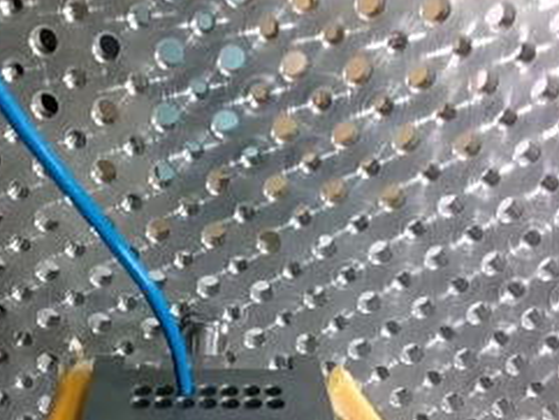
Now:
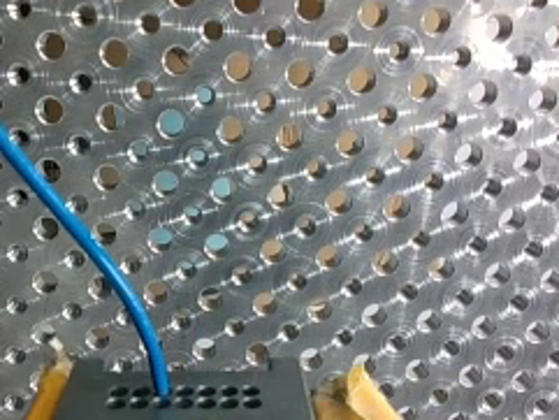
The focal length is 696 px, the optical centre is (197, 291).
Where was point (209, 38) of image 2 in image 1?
out of view
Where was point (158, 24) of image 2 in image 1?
out of view
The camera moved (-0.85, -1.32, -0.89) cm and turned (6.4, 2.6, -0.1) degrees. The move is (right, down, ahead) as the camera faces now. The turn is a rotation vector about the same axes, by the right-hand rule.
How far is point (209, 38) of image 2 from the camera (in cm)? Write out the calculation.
In image 1: out of view, so can't triangulate
Depth by eye ≈ 22.3 cm
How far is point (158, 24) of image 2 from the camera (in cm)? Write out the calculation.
In image 1: out of view, so can't triangulate
Depth by eye ≈ 22.2 cm
